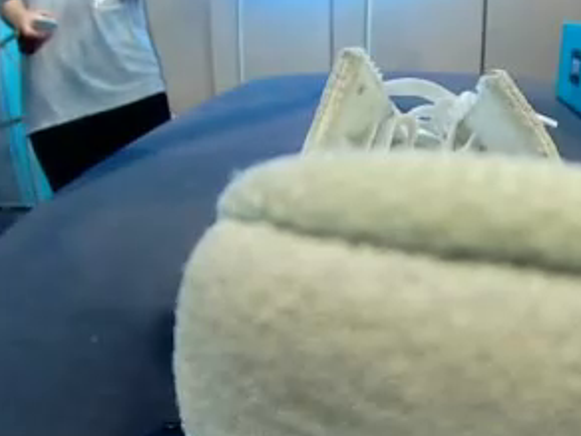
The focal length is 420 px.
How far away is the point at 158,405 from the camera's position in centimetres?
16.0

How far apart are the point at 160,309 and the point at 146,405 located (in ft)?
0.21

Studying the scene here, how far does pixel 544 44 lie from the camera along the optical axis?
4.822 ft

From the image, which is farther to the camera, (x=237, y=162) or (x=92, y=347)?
(x=237, y=162)

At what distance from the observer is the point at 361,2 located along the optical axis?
69.73 inches

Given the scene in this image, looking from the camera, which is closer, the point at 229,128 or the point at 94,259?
the point at 94,259

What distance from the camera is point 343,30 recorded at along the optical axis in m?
1.85

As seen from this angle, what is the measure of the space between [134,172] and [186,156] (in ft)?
0.21

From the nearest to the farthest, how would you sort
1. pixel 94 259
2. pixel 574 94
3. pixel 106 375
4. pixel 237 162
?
pixel 106 375 < pixel 94 259 < pixel 237 162 < pixel 574 94

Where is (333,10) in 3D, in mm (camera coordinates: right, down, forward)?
(136, -972, 1819)

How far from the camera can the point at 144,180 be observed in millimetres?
418

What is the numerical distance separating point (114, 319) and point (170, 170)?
238 millimetres

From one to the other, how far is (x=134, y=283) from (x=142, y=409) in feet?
0.33

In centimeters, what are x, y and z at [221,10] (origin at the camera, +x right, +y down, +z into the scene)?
(-41.2, -100.8, 191.4)

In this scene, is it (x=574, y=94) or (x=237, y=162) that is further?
(x=574, y=94)

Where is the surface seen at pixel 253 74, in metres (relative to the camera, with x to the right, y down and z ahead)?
(-0.220, -0.708, 2.038)

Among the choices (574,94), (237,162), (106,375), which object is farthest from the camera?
(574,94)

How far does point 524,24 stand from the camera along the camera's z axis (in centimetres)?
150.2

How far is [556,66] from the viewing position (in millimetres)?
1467

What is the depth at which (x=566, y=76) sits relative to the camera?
1.775 feet

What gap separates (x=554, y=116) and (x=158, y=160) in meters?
0.52

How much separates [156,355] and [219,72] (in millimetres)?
2075

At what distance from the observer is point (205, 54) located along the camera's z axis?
2.07 meters
